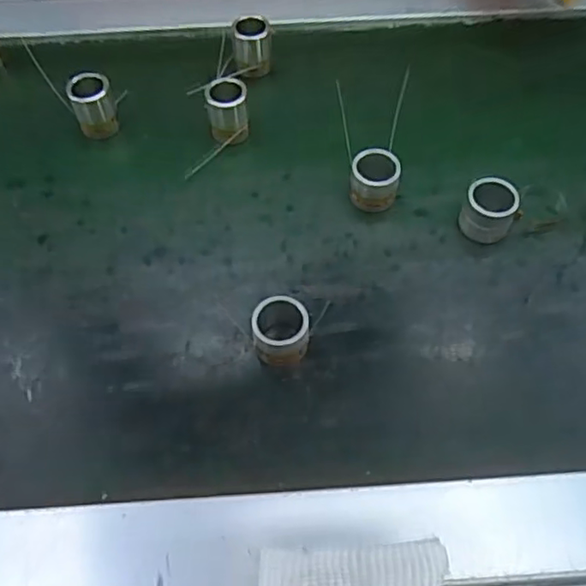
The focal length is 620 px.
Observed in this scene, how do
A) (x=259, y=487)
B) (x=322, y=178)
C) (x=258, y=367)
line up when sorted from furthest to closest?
(x=322, y=178)
(x=258, y=367)
(x=259, y=487)

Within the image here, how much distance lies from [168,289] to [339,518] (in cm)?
13.8

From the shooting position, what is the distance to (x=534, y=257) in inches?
12.29

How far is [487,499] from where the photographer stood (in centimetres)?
24.4

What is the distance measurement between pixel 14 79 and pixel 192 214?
169 millimetres

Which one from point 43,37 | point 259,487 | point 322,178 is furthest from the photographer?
point 43,37

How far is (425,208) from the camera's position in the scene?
330 mm

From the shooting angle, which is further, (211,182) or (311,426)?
(211,182)

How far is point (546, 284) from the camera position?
303mm

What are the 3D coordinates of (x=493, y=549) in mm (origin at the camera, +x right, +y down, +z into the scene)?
(75, 97, 233)

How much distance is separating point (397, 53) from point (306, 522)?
0.286 m

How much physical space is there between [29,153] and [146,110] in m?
0.073

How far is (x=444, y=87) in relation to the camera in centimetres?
36.9

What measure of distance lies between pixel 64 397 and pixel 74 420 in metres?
0.012

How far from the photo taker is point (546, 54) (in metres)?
0.395

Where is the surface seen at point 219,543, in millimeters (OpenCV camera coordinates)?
(-28, 97, 240)

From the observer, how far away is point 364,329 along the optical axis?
0.292 metres

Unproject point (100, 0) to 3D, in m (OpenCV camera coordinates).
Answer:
(-0.134, -0.203, 0.428)

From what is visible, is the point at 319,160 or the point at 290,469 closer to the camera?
the point at 290,469

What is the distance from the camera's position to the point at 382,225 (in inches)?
12.80

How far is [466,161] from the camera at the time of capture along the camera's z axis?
0.345 m

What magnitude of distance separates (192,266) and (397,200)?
115 millimetres

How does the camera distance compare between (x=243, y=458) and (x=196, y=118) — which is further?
(x=196, y=118)
